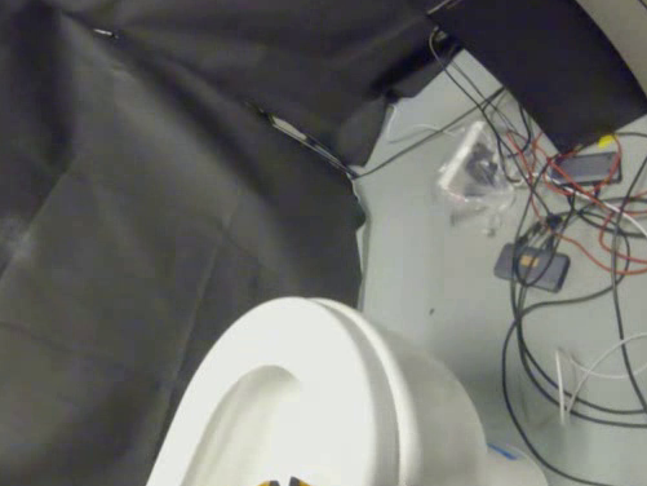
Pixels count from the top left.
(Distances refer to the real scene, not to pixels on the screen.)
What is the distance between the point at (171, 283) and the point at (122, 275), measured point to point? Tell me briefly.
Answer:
That's roughly 9.7 centimeters.
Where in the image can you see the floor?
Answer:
(434, 270)
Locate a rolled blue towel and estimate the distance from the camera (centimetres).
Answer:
No rolled blue towel in view, so I can't say.
